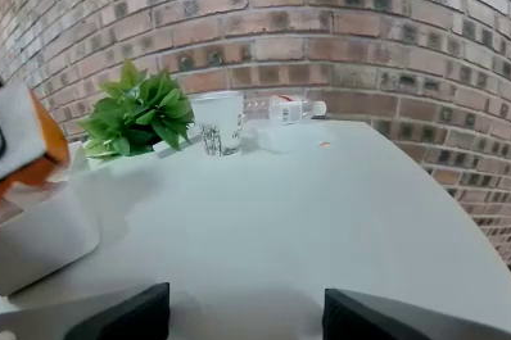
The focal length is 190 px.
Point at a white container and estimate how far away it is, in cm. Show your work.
Pixel: (217, 110)
Edges: (215, 93), (222, 154)
Size in pixels = √((222 - 215)² + (154 - 93)²) = 61 px
Real size ≈ 7.8 cm
Depth = focal length · real size / size in pixels = 190 · 7.8 / 61 = 24.3 cm
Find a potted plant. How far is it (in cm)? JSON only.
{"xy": [143, 110], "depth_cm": 27.0}
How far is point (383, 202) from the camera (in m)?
0.165
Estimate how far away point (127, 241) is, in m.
0.149
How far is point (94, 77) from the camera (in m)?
0.397
